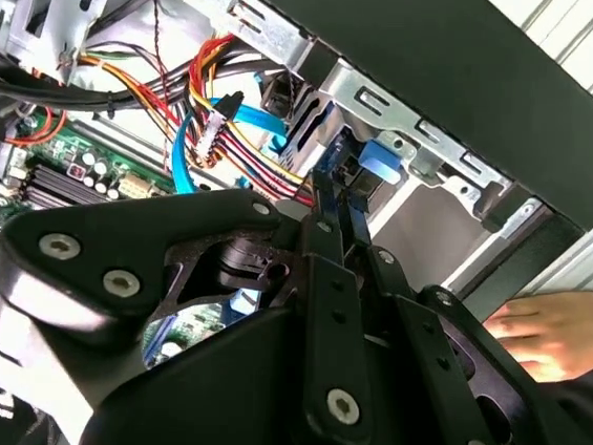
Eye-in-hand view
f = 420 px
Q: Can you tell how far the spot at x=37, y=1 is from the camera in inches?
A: I'd say 8.4 inches.
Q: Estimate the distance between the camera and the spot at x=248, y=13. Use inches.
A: The depth is 4.8 inches.
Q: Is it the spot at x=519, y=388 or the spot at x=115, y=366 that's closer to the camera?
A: The spot at x=115, y=366 is closest.
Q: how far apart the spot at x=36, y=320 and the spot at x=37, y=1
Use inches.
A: About 8.4 inches apart.
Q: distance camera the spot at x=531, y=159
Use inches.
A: Roughly 5.7 inches from the viewpoint.
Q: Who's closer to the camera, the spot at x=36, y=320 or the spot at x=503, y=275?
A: Going with the spot at x=36, y=320.
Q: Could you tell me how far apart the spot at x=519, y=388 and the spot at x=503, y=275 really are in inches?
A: That's roughly 3.5 inches.
